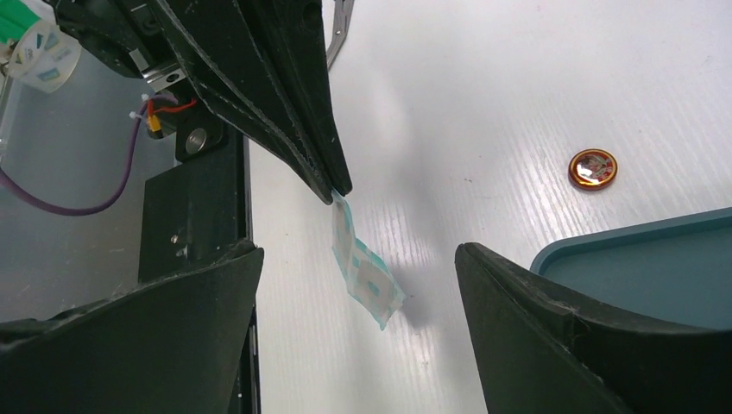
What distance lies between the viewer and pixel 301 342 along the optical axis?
0.933ft

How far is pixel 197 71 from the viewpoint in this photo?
0.153 meters

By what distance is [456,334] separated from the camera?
0.238 meters

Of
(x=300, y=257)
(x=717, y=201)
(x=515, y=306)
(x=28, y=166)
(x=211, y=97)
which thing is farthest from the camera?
(x=28, y=166)

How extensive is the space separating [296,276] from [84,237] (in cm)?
33.3

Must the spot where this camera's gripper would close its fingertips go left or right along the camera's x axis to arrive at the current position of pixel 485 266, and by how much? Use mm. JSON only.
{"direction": "right", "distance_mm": 41}

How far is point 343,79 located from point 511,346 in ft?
0.981

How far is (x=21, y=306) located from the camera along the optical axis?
0.470m

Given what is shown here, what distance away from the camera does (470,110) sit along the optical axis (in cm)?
28.0

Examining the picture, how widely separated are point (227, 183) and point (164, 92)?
0.517 ft

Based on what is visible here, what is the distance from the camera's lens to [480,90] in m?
0.281

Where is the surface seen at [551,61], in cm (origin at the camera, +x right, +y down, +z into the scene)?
(13.4, -10.3, 26.4)

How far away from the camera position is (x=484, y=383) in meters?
0.116

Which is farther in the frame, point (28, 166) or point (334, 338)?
point (28, 166)

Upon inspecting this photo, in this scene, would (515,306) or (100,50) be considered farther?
(100,50)

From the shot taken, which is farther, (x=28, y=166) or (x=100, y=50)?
(x=28, y=166)

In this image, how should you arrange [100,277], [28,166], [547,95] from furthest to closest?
[28,166] > [100,277] > [547,95]

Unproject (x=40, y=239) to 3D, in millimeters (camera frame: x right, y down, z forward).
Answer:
(-446, 47, 508)

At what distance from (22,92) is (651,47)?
3.126ft

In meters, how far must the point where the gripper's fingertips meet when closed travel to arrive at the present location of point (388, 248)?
0.129

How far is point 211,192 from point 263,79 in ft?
0.886

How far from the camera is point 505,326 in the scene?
0.100 meters

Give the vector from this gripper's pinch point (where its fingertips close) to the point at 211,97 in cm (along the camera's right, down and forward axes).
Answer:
(-6.7, -6.7, 1.9)

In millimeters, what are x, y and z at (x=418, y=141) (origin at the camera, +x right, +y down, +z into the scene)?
(43, -50, 292)

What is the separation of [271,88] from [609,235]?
0.598 feet

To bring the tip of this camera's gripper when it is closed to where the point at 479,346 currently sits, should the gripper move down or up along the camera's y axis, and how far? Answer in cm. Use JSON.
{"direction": "down", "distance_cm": 2.8}

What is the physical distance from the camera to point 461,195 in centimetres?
26.4
